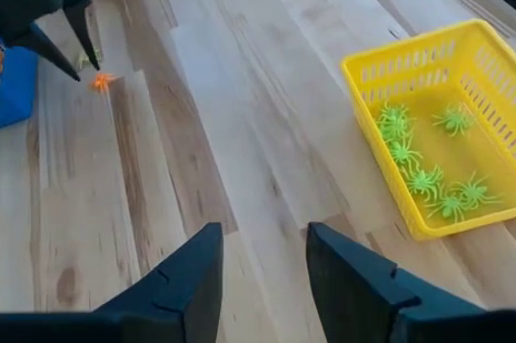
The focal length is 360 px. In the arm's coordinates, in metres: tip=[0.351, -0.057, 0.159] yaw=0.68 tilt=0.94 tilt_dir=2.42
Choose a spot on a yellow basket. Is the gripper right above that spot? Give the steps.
Yellow basket: pixel (453, 66)
Going straight down, the gripper lands at: (308, 329)
Gap right in the picture ≈ 0.140 m
Gap up in the picture ≈ 0.194 m
Picture right, in the arm's axes = (cos(yaw), sin(yaw)) = (cos(0.68), sin(0.68)) = (0.778, 0.629)
Picture up, in the arm's axes = (-sin(yaw), cos(yaw)) = (-0.629, 0.778)
Move = gap right × picture right + gap up × picture up = 0.140 × (0.778, 0.629) + 0.194 × (-0.629, 0.778) = (-0.013, 0.239) m
New position = tip + move = (0.351, -0.057) + (-0.013, 0.239) = (0.338, 0.182) m
Distance to move = √((-0.013)² + 0.239²) = 0.239 m
Lined up (within 0.02 m)? 0.239 ≥ 0.02, so no
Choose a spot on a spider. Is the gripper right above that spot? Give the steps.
Spider: pixel (457, 121)
Going straight down, the gripper lands at: (308, 329)
Gap right in the picture ≈ 0.136 m
Gap up in the picture ≈ 0.152 m
Picture right, in the arm's axes = (cos(yaw), sin(yaw)) = (cos(0.68), sin(0.68)) = (0.778, 0.629)
Picture up, in the arm's axes = (-sin(yaw), cos(yaw)) = (-0.629, 0.778)
Move = gap right × picture right + gap up × picture up = 0.136 × (0.778, 0.629) + 0.152 × (-0.629, 0.778) = (0.010, 0.204) m
New position = tip + move = (0.351, -0.057) + (0.010, 0.204) = (0.361, 0.147) m
Distance to move = √(0.010² + 0.204²) = 0.204 m
Lined up (within 0.02 m)? 0.204 ≥ 0.02, so no
